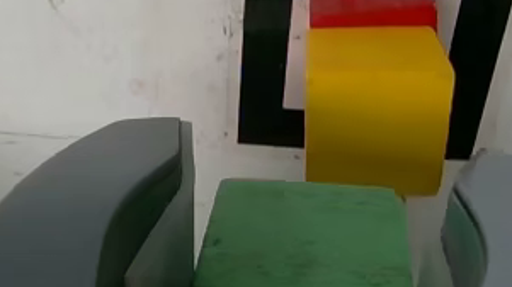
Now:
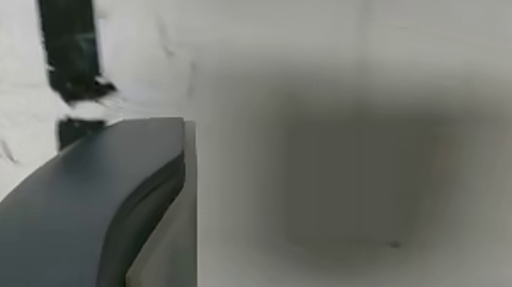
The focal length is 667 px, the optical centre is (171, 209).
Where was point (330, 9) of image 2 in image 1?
out of view
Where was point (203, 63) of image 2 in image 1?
out of view
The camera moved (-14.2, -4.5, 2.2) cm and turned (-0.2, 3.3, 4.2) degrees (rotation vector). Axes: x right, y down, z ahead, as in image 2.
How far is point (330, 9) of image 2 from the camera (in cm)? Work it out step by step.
Match in image 1: out of view, so can't triangulate
Depth by eye ~ 22.9 cm
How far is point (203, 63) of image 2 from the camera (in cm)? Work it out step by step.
Match in image 1: out of view, so can't triangulate
Depth by eye ~ 24.3 cm
